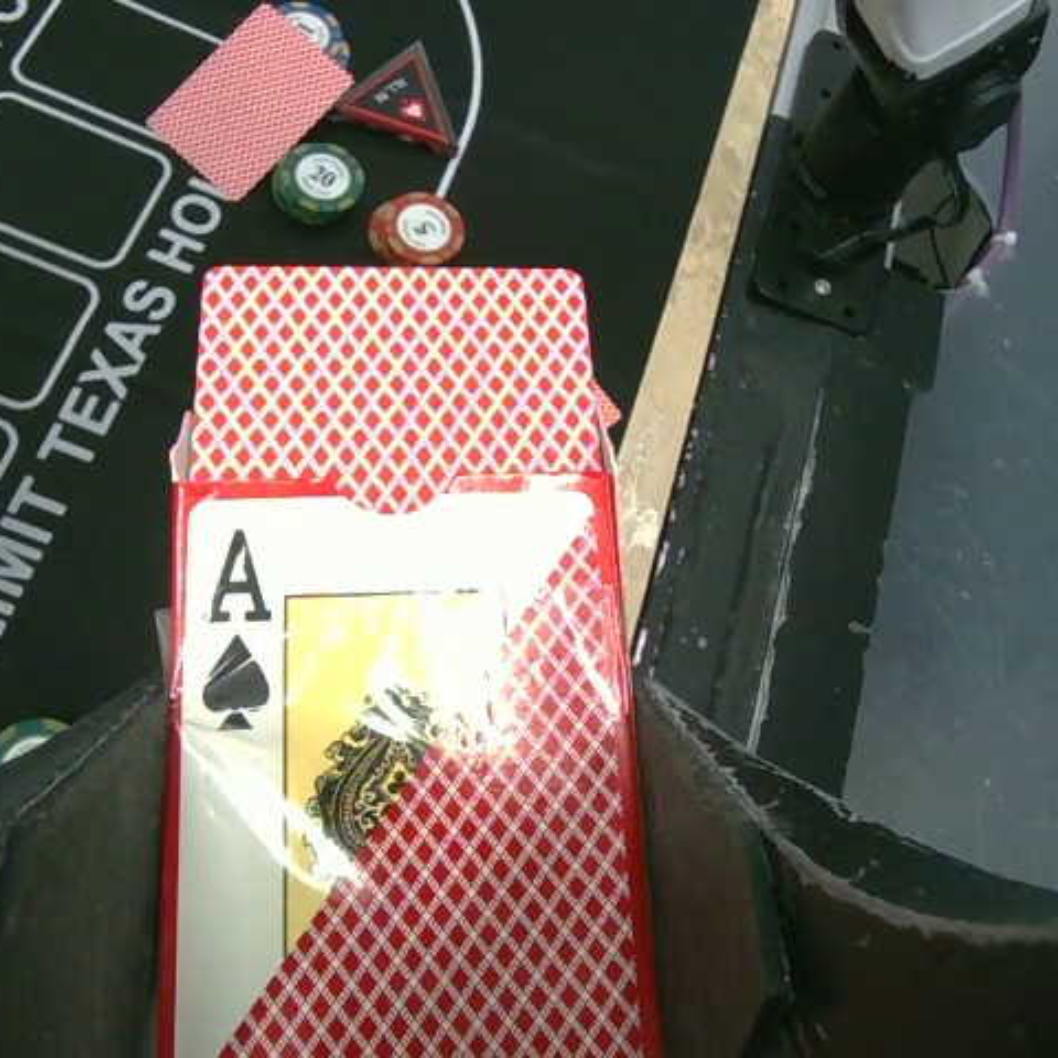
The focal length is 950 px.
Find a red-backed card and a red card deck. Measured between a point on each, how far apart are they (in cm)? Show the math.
Red-backed card: pixel (265, 87), depth ≈ 48.1 cm
Red card deck: pixel (406, 849), depth ≈ 12.2 cm
Gap across the image ≈ 28.5 cm
Depth gap = 48.1 - 12.2 = 35.9 cm
Total distance = √(gap across the image² + depth gap²) = √(28.5² + 35.9²) = 45.8 cm
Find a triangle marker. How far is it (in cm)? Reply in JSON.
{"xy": [393, 100], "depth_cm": 49.7}
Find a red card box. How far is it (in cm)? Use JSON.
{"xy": [393, 380], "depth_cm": 14.4}
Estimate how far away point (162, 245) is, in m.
0.45
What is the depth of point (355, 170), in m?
0.47
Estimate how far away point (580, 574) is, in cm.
13.4
